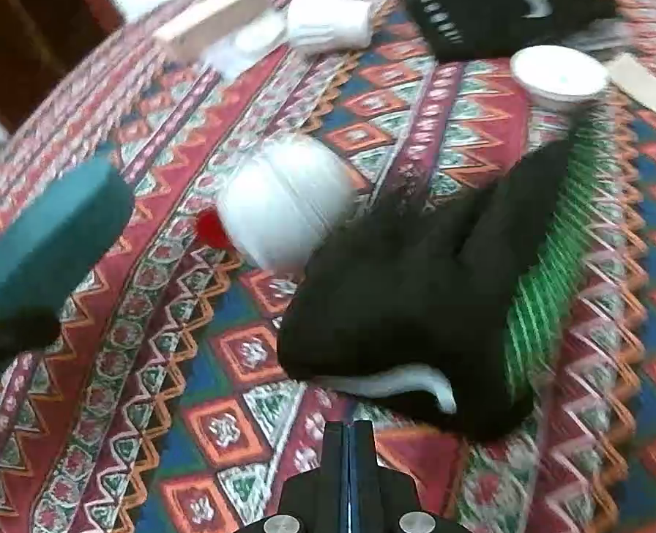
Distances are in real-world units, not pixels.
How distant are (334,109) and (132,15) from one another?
82.9 centimetres

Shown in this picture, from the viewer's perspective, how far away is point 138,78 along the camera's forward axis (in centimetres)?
49.0

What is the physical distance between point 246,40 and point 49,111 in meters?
0.334

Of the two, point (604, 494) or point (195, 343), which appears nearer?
point (604, 494)

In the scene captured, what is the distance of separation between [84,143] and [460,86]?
0.382m

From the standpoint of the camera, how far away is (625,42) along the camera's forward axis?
33.2cm

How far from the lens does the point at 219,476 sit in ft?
0.657

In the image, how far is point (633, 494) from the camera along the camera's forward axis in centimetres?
14.8

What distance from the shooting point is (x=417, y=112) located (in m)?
0.316

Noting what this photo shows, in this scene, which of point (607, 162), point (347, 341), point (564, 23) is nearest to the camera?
point (347, 341)

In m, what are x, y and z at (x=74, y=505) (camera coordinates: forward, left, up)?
(0.207, 0.152, -0.134)

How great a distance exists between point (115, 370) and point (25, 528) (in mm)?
127

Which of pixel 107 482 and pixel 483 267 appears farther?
pixel 107 482

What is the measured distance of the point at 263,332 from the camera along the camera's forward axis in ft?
0.789

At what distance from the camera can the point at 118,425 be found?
0.230 m

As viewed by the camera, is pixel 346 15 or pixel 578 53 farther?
pixel 346 15

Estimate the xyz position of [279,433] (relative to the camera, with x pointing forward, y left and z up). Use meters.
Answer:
(0.206, 0.024, -0.080)

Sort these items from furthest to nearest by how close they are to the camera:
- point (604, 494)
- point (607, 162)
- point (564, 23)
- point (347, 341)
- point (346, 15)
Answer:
point (346, 15), point (564, 23), point (607, 162), point (604, 494), point (347, 341)

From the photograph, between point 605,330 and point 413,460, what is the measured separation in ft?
0.382

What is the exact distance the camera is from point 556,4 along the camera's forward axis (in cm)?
29.9

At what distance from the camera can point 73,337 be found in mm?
275

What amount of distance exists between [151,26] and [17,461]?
64.9 cm

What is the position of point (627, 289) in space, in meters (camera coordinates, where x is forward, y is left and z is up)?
(0.203, -0.159, -0.008)
